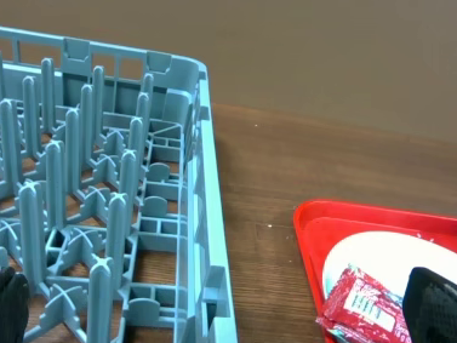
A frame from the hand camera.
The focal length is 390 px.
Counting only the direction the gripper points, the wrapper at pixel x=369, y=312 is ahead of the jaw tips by 12.1 cm.
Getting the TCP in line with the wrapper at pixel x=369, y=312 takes 10.5 cm right and 14.6 cm down.
